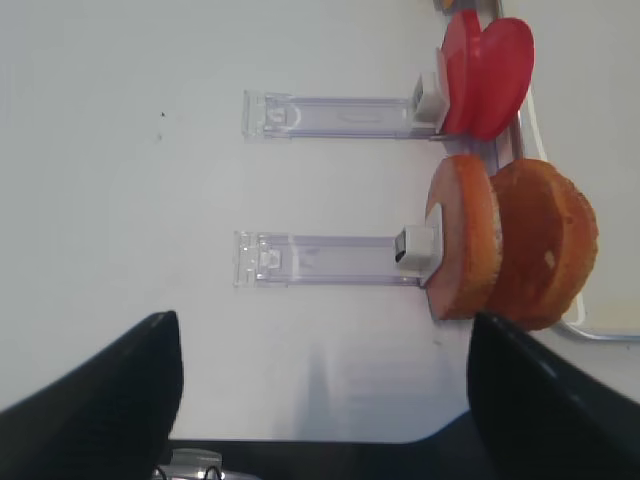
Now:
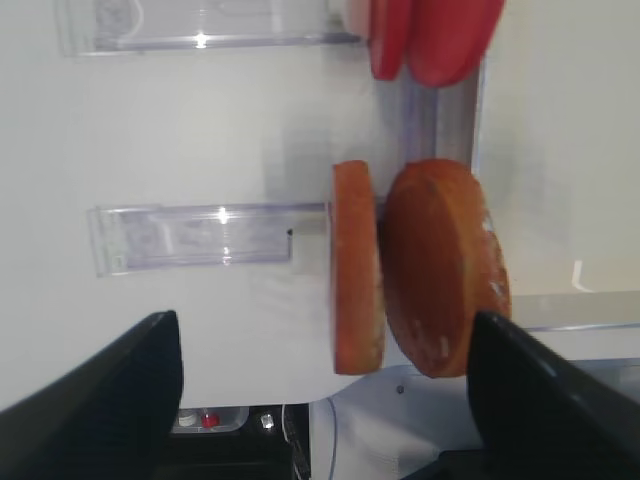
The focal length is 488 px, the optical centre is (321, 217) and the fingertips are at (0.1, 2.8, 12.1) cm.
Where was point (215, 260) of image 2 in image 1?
[327, 280]
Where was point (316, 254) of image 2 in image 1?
[425, 243]
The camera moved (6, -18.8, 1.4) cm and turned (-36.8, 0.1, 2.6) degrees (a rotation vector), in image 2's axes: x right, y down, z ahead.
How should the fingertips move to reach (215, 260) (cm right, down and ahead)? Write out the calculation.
Match in image 1: (327, 280)
Lens distortion: small
Corrected for the turn = (327, 280) rotated by (36.8, -0.1, -2.6) degrees = (322, -59)
Disparity in y = -59 - 260 = -319 px
Pixels from centre = -59 - 217 = -276 px
Depth = (focal length × move down - pixels from centre × move ahead) / disparity = (488 × (-18.8) - (-276) × 1.4) / (-319) = (-9174.4 - (-386.4)) / (-319) = -8788 / (-319) = 27.5 cm
Right of the camera = (x - centre x) × depth / focal length = (215 - 321) × 27.5 / 488 = -6.0 cm
Down from the camera = (y - centre y) × depth / focal length = (260 - 217) × 27.5 / 488 = 2.4 cm
From the fingertips = (right, down, depth) - fingertips = (-6.0, 2.4, 27.5) - (0.1, 2.8, 12.1) = (-6.1, -0.4, 15.4) cm
Between the fingers? no
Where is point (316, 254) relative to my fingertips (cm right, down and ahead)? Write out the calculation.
Match in image 1: (425, 243)
Lens distortion: small
Corrected for the turn = (425, 243) rotated by (36.8, -0.1, -2.6) degrees = (438, -115)
Disparity in y = -115 - 254 = -369 px
Pixels from centre = -115 - 217 = -332 px
Depth = (focal length × move down - pixels from centre × move ahead) / disparity = (488 × (-18.8) - (-332) × 1.4) / (-369) = (-9174.4 - (-464.8)) / (-369) = -8709.6 / (-369) = 23.6 cm
Right of the camera = (x - centre x) × depth / focal length = (316 - 321) × 23.6 / 488 = -0.2 cm
Down from the camera = (y - centre y) × depth / focal length = (254 - 217) × 23.6 / 488 = 1.8 cm
From the fingertips = (right, down, depth) - fingertips = (-0.2, 1.8, 23.6) - (0.1, 2.8, 12.1) = (-0.3, -1.0, 11.5) cm
Between the fingers? no
